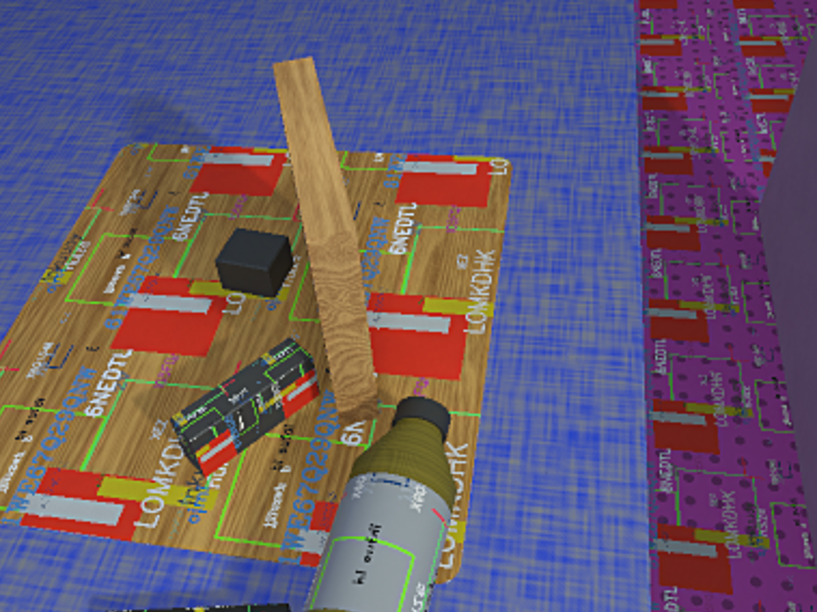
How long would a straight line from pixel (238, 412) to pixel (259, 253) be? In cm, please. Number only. 13.4
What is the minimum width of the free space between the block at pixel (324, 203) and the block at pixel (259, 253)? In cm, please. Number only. 1.0
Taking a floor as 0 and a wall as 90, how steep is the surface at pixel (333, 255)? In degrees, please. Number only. 90
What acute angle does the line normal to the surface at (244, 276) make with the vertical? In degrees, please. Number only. 89
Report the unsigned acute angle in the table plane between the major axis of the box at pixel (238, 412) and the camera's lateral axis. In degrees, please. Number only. 43
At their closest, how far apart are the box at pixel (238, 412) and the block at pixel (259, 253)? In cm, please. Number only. 6.9
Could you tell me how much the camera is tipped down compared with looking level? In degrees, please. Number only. 46
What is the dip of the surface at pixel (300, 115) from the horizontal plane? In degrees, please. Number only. 0
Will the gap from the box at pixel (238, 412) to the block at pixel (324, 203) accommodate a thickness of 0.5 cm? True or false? true
